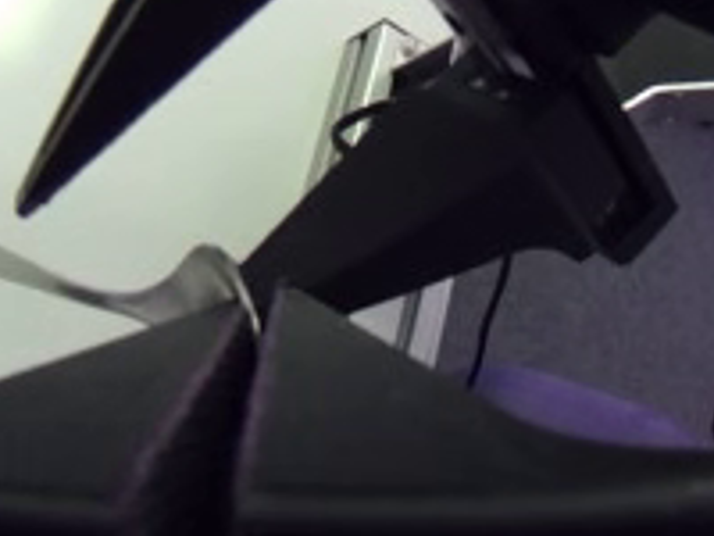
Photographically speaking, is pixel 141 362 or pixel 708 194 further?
pixel 708 194

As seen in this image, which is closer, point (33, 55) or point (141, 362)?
point (141, 362)

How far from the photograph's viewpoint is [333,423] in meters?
0.061

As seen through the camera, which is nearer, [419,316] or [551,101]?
[551,101]

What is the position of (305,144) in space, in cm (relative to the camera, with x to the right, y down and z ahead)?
(-2.9, -6.9, 44.9)

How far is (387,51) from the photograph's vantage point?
17.38 inches

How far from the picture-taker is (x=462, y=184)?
0.469 feet

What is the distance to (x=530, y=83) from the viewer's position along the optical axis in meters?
0.149

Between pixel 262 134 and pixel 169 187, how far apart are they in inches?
2.54

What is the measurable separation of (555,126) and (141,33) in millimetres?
78

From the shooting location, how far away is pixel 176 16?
116mm

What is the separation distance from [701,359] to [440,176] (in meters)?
2.024

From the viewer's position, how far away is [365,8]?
487mm

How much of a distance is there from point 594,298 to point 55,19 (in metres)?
1.511

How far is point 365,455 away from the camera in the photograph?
54 millimetres

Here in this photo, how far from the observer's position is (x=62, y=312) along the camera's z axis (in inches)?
14.12

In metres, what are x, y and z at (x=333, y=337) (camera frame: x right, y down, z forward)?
(-0.003, 0.008, 0.092)

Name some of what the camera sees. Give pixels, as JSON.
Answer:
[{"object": "spoon", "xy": [19, 266]}]
